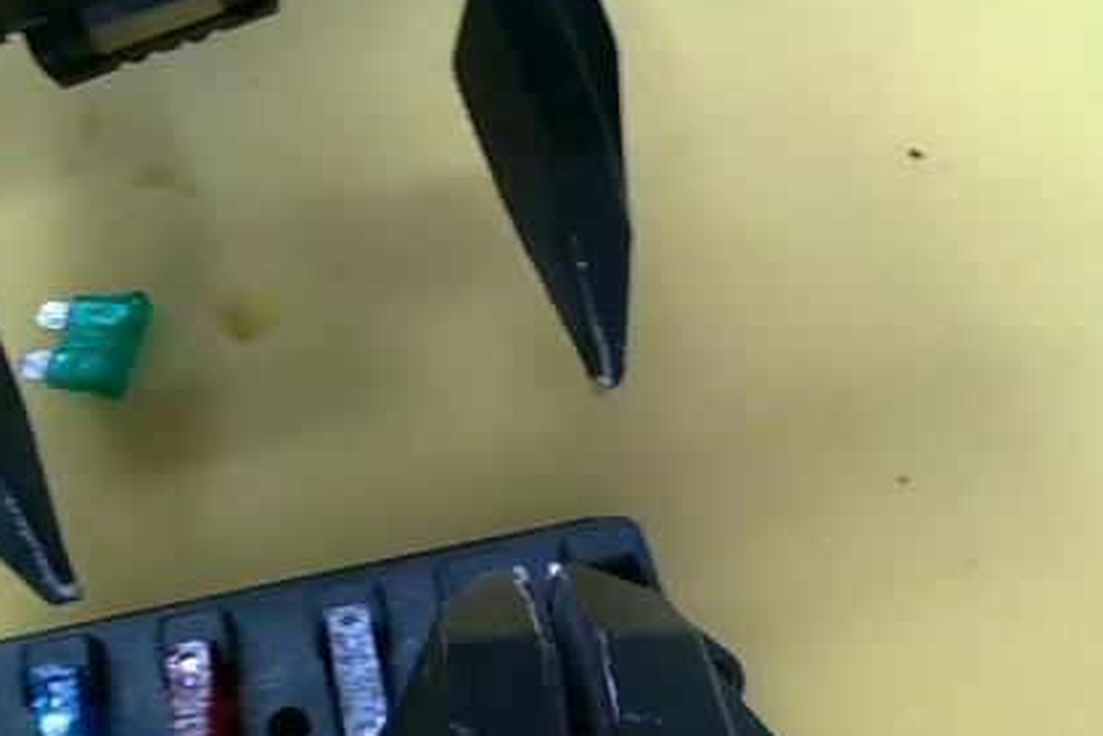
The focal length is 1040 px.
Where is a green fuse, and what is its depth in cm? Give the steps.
Position in the image: (99, 329)
Endpoints: (70, 390), (99, 296)
Span in pixels = √((99 − 70)² + (390 − 296)²) = 98 px
Actual span ≈ 1.6 cm
Depth = focal length × actual span ÷ span in pixels = 1040 × 1.6 ÷ 98 = 17.0 cm
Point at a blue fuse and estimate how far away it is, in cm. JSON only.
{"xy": [64, 716], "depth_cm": 11.1}
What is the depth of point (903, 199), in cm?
17.8
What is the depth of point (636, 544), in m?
0.122
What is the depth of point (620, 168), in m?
0.130
